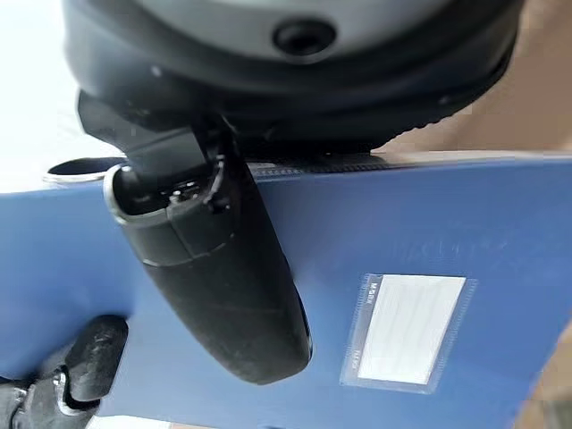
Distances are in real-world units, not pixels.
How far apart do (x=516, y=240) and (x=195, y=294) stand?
0.11 m

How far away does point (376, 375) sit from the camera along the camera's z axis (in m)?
0.14

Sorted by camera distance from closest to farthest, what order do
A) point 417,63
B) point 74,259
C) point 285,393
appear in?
point 417,63 < point 74,259 < point 285,393

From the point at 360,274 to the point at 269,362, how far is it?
5.0cm

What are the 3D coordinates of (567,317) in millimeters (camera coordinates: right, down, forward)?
(121, 41, 114)

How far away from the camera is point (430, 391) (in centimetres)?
14.5

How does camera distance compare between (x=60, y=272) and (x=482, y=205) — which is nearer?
(x=482, y=205)

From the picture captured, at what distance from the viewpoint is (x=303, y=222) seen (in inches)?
3.91

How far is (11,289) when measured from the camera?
0.12m

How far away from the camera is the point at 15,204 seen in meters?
0.11

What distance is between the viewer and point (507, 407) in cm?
14.7

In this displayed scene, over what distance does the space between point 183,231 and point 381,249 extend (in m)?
0.07

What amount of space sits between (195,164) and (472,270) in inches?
4.33

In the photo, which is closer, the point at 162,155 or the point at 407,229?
the point at 162,155

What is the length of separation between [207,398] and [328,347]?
0.265 feet

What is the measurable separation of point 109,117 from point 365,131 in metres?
0.06

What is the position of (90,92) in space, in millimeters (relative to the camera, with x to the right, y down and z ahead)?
(-39, -26, 54)

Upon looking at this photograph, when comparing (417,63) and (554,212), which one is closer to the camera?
(417,63)

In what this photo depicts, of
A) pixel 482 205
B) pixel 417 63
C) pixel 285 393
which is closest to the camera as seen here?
pixel 417 63

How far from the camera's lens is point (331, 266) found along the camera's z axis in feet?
0.36

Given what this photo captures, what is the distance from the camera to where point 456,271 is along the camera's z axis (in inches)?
4.23

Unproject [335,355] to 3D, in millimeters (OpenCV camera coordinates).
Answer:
(25, 66, 134)

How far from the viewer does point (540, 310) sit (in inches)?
4.46
